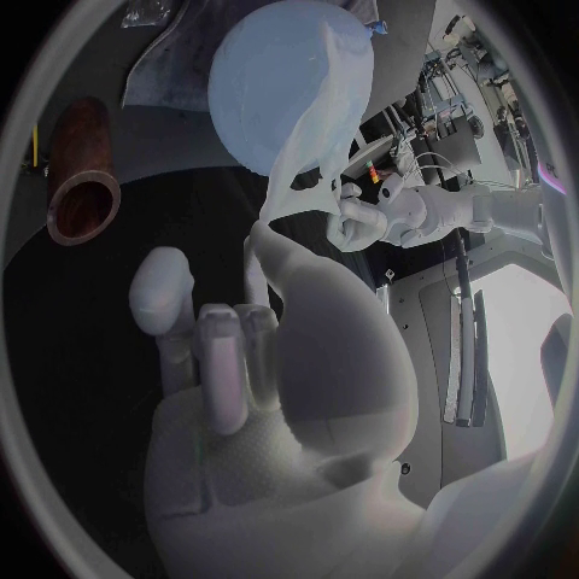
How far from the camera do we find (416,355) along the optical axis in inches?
48.39

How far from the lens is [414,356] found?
4.075 ft
